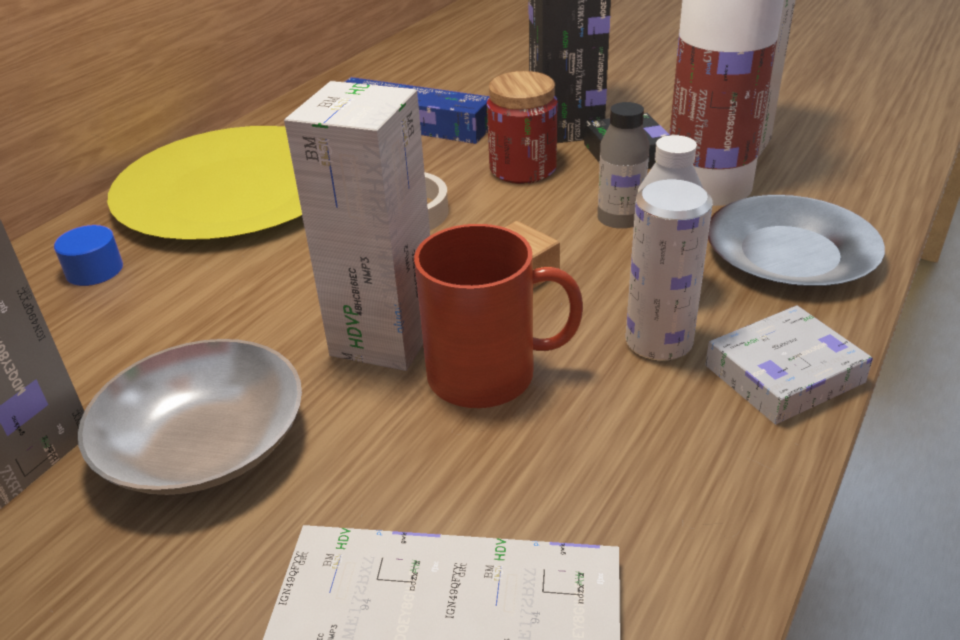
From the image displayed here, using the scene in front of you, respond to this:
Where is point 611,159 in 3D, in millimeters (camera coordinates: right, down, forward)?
(120, -147, 788)

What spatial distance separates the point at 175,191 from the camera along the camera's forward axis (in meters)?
0.918

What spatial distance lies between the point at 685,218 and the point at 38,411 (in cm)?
45.9

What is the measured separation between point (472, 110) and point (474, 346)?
1.472ft

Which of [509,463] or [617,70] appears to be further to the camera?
[617,70]

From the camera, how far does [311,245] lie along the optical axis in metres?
0.626

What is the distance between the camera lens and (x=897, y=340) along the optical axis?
169.9cm

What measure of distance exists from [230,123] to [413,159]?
0.534m

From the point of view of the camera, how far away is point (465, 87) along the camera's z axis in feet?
3.678

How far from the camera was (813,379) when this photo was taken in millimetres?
608

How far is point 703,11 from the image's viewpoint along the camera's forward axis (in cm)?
75.3

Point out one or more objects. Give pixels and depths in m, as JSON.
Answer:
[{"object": "box", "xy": [363, 216], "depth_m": 0.594}, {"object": "plate", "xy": [210, 185], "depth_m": 0.925}]

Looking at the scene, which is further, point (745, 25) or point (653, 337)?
point (745, 25)

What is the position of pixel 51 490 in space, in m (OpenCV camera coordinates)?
(-0.293, 0.117, 0.588)

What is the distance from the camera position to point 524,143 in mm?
872

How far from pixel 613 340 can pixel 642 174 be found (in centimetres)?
19.0

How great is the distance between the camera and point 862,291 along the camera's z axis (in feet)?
2.395

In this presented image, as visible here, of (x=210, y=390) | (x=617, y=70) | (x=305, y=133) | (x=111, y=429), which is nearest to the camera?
(x=305, y=133)
